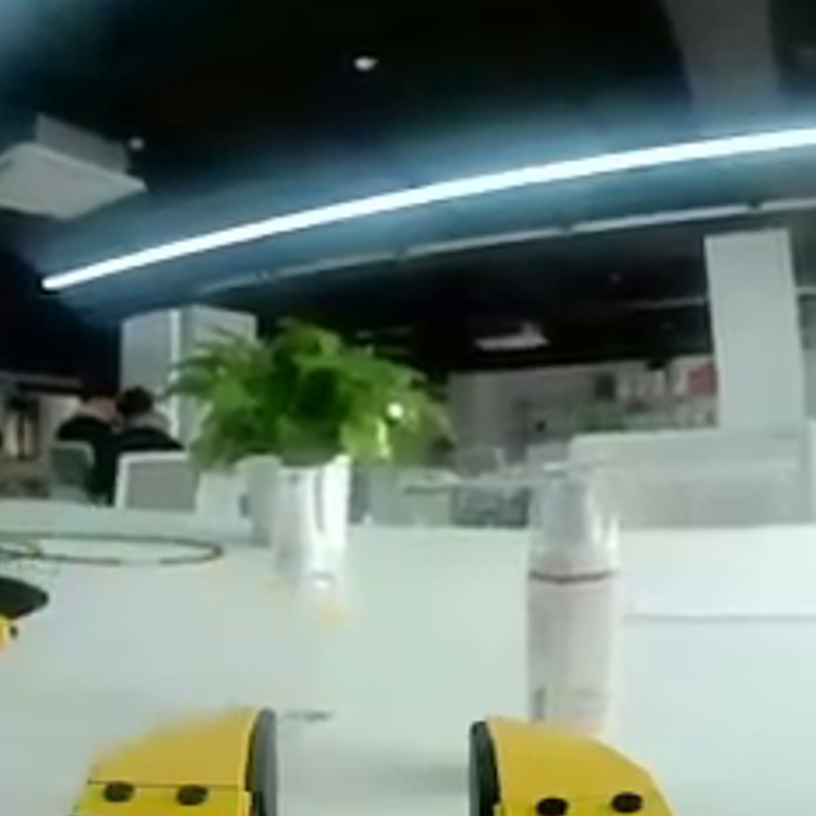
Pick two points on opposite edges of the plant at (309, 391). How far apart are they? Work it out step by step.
Physical span ≈ 17.9 cm
Edges: (309, 327), (309, 464)
Span in the image = 464 - 327 = 137 px
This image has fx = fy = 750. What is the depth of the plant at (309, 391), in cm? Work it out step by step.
Depth = focal length · physical span / span in the image = 750 · 17.9 / 137 = 98.0 cm
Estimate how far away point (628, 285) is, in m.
5.453
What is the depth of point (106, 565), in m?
0.790
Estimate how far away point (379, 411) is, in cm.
98.7
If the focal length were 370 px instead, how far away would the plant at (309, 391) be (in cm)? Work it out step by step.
Depth = focal length · physical span / span in the image = 370 · 17.9 / 137 = 48.3 cm
